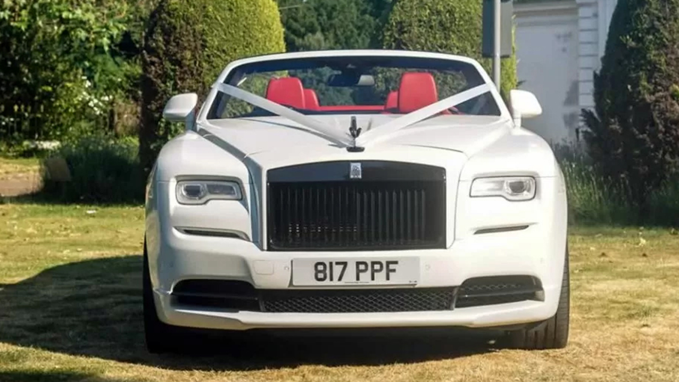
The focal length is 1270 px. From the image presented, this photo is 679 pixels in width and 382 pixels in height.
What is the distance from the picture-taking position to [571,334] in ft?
21.7

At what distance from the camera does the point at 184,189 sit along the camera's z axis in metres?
5.65

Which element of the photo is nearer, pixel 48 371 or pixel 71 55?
pixel 48 371

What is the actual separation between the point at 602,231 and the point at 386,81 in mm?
4730

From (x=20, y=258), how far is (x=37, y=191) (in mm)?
7128

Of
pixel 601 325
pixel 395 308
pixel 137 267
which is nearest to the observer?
pixel 395 308

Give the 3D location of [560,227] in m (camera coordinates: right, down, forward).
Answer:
(1.00, 0.17, 5.79)

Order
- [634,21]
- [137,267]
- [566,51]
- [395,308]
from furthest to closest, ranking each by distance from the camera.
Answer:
[566,51] → [634,21] → [137,267] → [395,308]

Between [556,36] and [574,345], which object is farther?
[556,36]

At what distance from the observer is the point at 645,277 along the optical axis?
348 inches

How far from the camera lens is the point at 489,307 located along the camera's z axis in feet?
18.5

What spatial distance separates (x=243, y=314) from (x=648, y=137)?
27.6ft

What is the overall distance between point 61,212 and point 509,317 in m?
10.1

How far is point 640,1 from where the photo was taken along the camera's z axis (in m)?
13.3

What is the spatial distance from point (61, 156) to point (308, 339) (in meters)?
11.0

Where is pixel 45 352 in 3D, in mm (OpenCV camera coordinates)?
(-1422, 781, 6152)

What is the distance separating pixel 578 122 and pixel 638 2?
503 inches

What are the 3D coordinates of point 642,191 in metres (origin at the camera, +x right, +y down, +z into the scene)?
(3.16, 0.00, 13.27)

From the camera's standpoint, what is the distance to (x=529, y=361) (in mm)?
5922

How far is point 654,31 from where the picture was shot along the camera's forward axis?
1317 cm

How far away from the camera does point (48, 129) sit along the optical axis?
28.3 metres

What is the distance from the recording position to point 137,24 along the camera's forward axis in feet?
108
